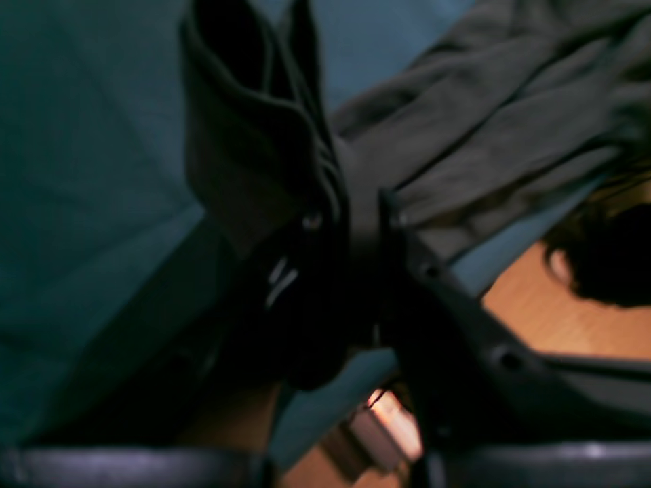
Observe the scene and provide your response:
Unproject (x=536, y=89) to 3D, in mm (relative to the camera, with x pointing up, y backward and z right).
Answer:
(130, -297, 178)

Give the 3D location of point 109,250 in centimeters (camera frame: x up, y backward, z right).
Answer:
(-0.4, -23.5, -13.1)

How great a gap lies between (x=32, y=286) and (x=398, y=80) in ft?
0.90

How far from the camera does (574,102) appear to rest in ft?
0.98

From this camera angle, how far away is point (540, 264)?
1.11 m

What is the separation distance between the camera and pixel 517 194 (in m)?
0.28

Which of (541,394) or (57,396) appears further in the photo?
(57,396)

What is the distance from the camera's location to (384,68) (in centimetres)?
28.6

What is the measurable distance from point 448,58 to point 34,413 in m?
0.36

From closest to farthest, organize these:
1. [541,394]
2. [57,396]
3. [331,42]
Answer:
[541,394]
[57,396]
[331,42]

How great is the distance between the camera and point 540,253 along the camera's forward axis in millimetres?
1124

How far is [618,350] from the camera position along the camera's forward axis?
1.10 metres

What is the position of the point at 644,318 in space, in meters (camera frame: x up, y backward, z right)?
(-0.249, -1.138, 1.062)

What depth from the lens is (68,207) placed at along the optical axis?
23.6 cm

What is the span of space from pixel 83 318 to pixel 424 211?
0.22 meters

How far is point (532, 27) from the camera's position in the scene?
1.007 feet

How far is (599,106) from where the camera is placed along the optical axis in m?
0.30

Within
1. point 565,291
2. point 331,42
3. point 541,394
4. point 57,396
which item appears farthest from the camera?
point 565,291

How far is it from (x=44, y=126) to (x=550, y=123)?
0.36 metres

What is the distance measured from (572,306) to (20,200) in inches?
51.76

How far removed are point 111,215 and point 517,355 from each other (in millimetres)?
245

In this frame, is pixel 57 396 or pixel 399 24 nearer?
pixel 57 396
